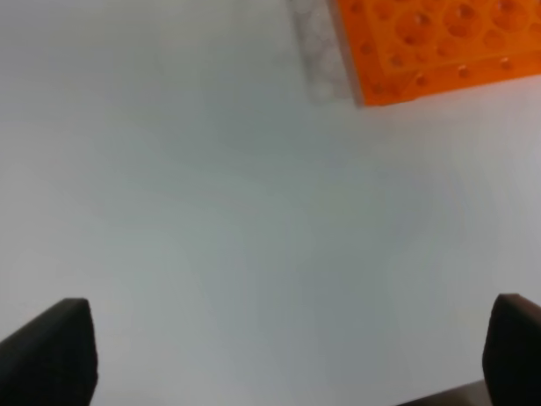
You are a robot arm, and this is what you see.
How far away does point [501, 228] sit from the point where this was shot?
1. 41.7 centimetres
2. 67.8 centimetres
3. 15.8 centimetres
4. 25.6 centimetres
Answer: 1.
Which has the larger distance to the camera, point [20, 345] or point [318, 157]?
1. point [20, 345]
2. point [318, 157]
Answer: 2.
How far back from the lens is point [211, 95]?
1. 89.1 centimetres
2. 41.1 centimetres
3. 8.8 centimetres
4. 19.0 centimetres
Answer: 2.
What distance separates point [326, 252] from the camera?
1. 146.9 centimetres
2. 76.0 centimetres
3. 39.3 centimetres
4. 284.2 centimetres
Answer: 3.
How far is point [292, 374] from where the picture was taken?
1. 19.3 centimetres
2. 36.7 centimetres
Answer: 2.
What's the distance to point [396, 246] from the camera position?
1. 24.8 centimetres
2. 15.3 centimetres
3. 40.1 centimetres
Answer: 3.
